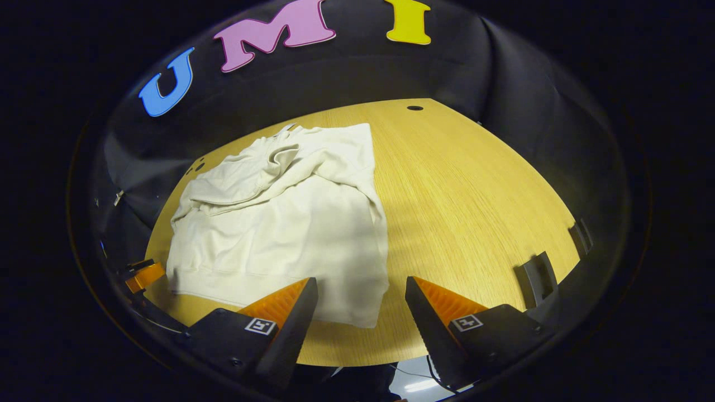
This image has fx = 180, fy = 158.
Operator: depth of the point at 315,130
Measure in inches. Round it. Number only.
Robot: 17
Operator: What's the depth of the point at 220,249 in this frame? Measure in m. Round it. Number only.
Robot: 0.23
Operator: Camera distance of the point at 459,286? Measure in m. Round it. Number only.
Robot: 0.16
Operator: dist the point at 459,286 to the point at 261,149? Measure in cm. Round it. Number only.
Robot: 57
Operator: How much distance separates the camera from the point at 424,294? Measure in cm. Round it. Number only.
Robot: 11
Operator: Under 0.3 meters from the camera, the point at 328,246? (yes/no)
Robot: Yes.
